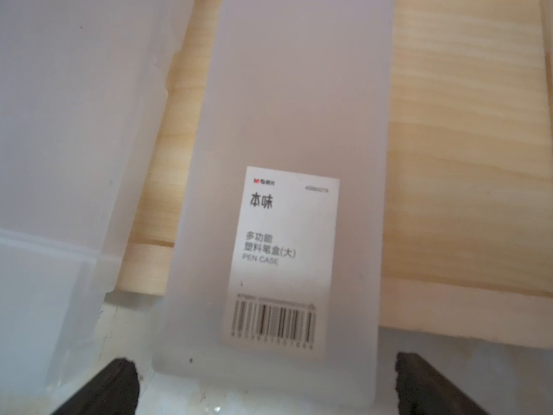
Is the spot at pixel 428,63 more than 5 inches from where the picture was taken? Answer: Yes.
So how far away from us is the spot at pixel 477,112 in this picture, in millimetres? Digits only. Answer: 155
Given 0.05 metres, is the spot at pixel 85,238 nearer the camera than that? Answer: No.
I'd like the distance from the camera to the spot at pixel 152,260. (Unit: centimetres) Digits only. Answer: 11.7
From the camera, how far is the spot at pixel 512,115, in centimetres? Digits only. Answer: 15.6
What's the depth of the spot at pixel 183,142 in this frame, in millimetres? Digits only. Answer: 139
